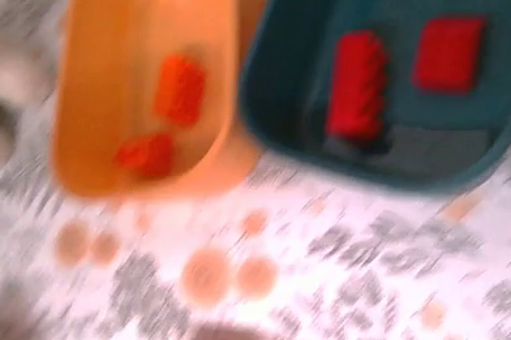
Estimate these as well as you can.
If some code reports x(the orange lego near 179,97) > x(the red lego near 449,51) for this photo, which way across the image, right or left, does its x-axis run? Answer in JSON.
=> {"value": "left"}
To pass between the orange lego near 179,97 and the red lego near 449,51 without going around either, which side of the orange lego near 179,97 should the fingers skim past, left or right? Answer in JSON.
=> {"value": "right"}
